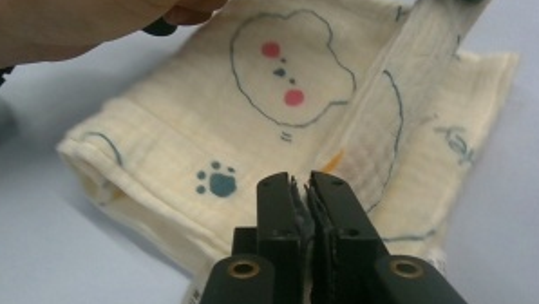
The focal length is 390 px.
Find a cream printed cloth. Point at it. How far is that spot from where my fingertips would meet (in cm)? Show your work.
Where the fingertips would meet: at (296, 205), depth ≈ 11.2 cm
Cream printed cloth: at (322, 80), depth ≈ 17.3 cm
Ahead = object depth − fingertip depth = 17.3 − 11.2 = 6.1 cm
Right of the fingertips ≈ 1.7 cm
Down from the fingertips ≈ -5.1 cm
Total distance = √(ahead² + right² + down²) = √(6.1² + 1.7² + (-5.1)²) = 8.1 cm
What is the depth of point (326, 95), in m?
0.17
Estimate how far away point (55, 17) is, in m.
0.14
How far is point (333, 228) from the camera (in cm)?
7.9
